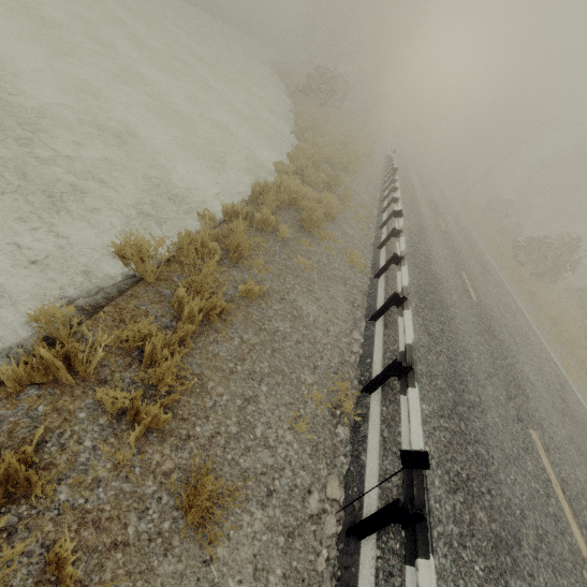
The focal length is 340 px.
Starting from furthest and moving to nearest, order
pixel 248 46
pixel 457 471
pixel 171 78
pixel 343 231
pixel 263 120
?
1. pixel 248 46
2. pixel 263 120
3. pixel 171 78
4. pixel 343 231
5. pixel 457 471

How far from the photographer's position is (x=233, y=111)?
1536 cm

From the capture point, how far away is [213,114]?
13.5m

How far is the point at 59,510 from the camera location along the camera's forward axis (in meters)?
2.69

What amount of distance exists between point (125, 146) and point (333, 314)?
251 inches

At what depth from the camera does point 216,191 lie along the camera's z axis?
8.68 metres

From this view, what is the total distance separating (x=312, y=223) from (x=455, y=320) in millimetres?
4543

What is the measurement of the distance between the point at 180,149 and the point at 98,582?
948 cm

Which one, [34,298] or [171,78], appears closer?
[34,298]

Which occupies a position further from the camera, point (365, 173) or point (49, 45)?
point (365, 173)

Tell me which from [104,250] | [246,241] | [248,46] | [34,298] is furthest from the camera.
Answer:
[248,46]

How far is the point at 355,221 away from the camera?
1152 cm

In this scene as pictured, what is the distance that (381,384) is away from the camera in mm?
5101

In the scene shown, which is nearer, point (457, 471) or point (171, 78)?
point (457, 471)

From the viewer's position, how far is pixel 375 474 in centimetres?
421

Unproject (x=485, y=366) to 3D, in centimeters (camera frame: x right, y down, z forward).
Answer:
(444, 166, 785)

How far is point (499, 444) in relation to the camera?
19.2 ft

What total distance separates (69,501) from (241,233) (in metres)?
4.31

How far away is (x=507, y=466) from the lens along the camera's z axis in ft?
18.1

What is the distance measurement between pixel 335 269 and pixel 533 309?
13.6 meters

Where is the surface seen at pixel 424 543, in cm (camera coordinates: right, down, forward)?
(115, 217, 306)

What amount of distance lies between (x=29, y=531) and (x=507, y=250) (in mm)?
27498
